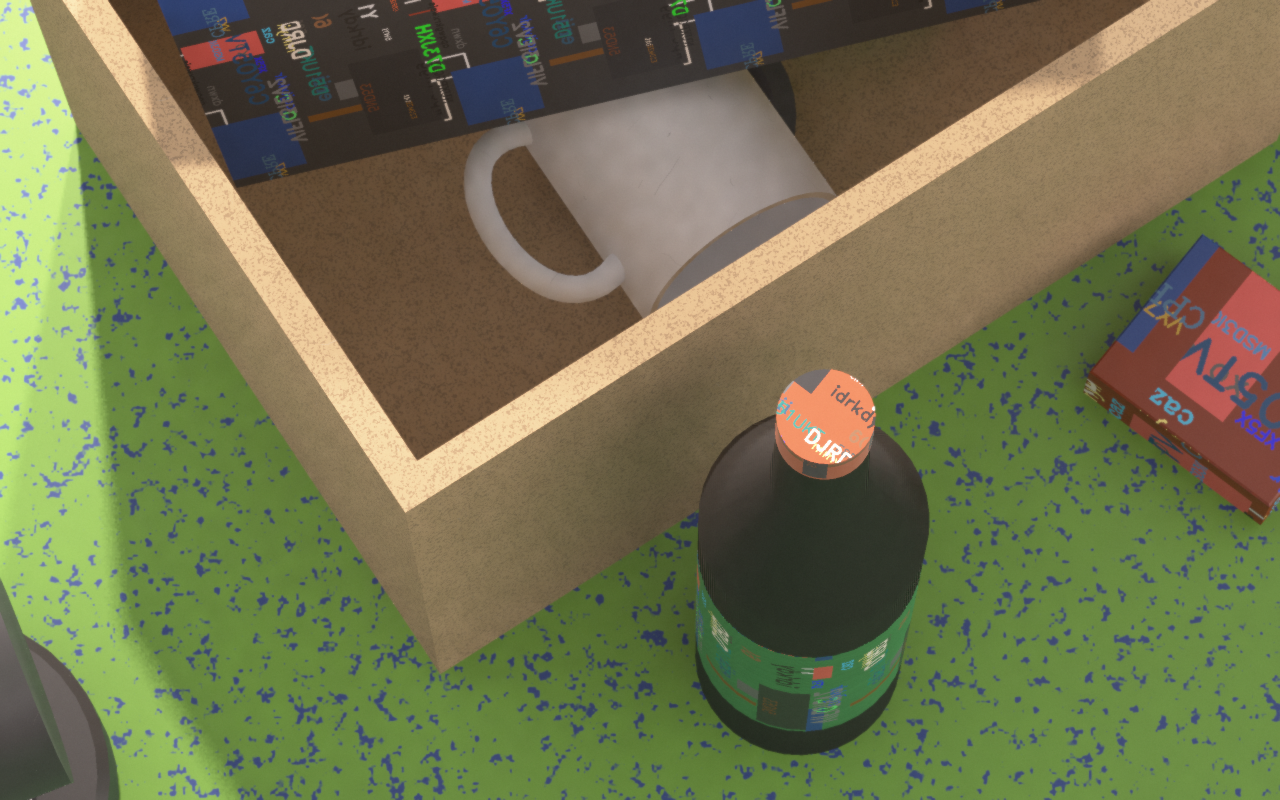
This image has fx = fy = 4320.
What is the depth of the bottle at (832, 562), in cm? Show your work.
True size ≈ 7.4 cm
Edges: (697, 558), (922, 565)
Size in the image = √((922 - 697)² + (565 - 558)²) = 225 px
Distance from the camera = focal length · true size / size in the image = 4320 · 7.4 / 225 = 142.1 cm
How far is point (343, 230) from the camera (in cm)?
164.3
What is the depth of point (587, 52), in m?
1.50
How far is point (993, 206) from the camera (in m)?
1.49
